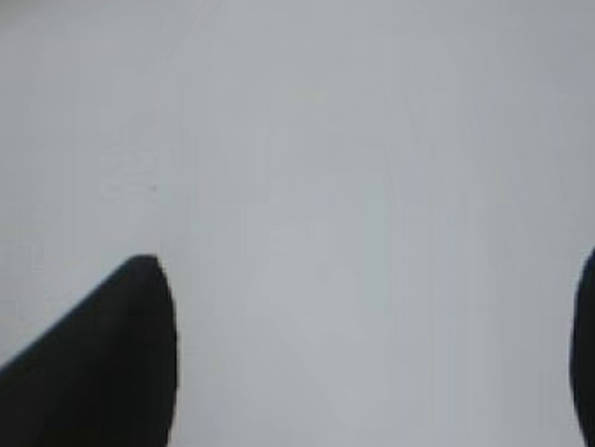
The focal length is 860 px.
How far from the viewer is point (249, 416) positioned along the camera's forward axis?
0.28 metres

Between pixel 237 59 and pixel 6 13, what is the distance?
107 mm

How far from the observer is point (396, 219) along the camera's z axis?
1.024 feet

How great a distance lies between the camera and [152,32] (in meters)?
0.37

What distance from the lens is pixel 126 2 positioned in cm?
38.5

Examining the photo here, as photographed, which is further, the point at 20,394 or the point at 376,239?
the point at 376,239

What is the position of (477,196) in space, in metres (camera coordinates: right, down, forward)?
(0.066, -0.009, 0.314)

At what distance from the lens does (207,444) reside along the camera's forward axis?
279 millimetres

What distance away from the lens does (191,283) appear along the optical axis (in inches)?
12.14

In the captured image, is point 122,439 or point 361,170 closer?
point 122,439

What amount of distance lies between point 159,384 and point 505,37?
27.7cm

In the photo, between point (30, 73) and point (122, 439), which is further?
point (30, 73)

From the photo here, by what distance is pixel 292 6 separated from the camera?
0.37m

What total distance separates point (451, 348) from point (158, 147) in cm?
13.7

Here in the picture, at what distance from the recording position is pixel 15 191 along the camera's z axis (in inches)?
13.24

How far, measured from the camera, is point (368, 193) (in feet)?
1.05

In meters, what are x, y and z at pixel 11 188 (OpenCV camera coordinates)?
(-0.106, -0.014, 0.337)

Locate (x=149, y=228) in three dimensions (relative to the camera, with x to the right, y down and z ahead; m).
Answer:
(-0.053, 0.001, 0.322)

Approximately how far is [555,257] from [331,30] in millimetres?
138

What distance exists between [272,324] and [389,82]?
0.11 meters

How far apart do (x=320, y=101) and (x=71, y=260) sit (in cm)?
11.0
